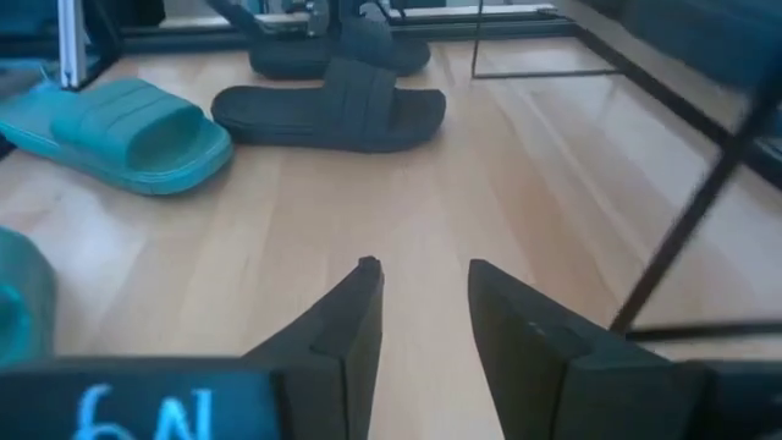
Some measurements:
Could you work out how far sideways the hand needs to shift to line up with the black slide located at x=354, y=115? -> 4.7 centimetres left
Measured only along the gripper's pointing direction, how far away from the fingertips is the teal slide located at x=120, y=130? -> 23.5 centimetres
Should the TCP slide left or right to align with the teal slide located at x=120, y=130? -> left
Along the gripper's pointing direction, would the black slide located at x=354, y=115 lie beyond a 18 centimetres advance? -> yes
